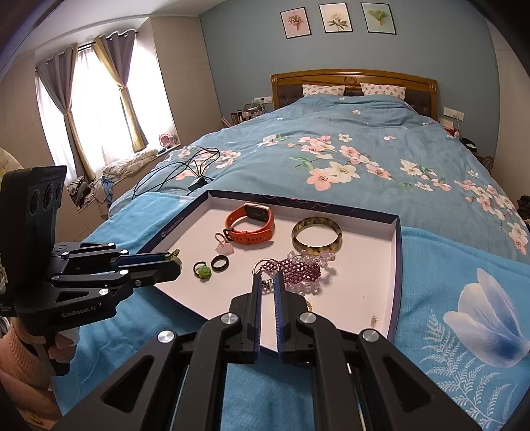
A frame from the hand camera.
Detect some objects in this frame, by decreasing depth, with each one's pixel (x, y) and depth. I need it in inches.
- patterned pillow: [308, 90], 65.4 in
- wooden headboard bed: [373, 78], 52.5 in
- patterned pillow: [399, 92], 47.2 in
- black cable: [198, 170], 31.7 in
- orange smartwatch: [255, 211], 11.2 in
- pink heart pendant: [226, 249], 9.8 in
- green bead hair tie: [201, 270], 8.8 in
- tortoiseshell bangle: [334, 246], 8.7 in
- purple beaded bracelet: [301, 272], 7.6 in
- white shallow box: [360, 289], 7.1 in

